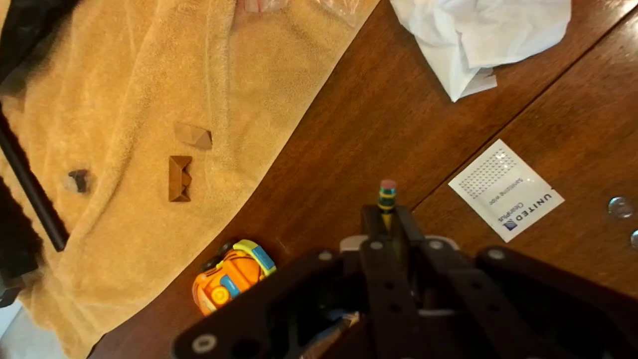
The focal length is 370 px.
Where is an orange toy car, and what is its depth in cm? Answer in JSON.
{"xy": [233, 273], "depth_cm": 42.2}
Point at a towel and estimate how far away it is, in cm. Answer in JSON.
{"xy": [145, 65], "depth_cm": 46.0}
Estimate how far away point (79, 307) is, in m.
0.643
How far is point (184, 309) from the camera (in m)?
0.554
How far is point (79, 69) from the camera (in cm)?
53.1
